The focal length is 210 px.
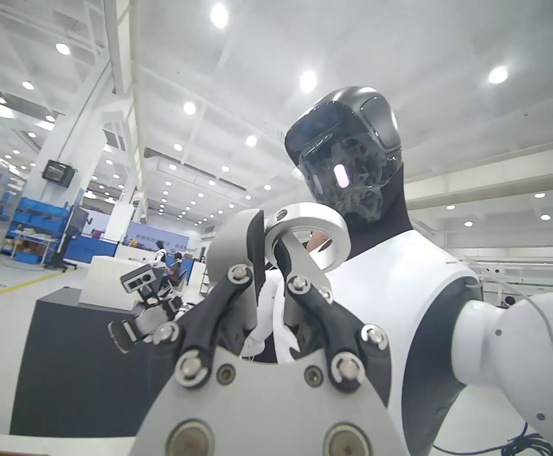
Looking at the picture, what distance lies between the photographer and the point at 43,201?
4126 millimetres

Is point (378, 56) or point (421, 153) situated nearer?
point (378, 56)

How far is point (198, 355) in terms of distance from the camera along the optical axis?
6.3 cm

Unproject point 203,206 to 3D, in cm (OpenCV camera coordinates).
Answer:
(-252.6, -94.2, 792.2)

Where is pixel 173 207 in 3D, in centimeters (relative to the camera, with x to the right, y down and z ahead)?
(-350.4, -85.1, 751.5)

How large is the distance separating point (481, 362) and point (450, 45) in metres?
4.710

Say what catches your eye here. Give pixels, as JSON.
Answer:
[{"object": "silver metal ring", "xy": [316, 213]}]

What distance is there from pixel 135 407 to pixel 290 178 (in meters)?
6.151

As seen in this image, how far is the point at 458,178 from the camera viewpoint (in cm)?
509.6

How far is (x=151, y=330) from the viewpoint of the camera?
1.356 feet

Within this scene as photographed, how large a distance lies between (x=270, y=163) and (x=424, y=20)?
4.127 metres

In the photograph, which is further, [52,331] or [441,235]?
[441,235]

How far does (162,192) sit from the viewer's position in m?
7.355

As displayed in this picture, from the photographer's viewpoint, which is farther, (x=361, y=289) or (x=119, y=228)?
(x=119, y=228)

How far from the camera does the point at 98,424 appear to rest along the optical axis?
2.971 ft

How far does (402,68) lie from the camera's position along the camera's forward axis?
3.288 m

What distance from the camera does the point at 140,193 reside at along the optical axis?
7.096 metres

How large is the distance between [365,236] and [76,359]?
1337mm
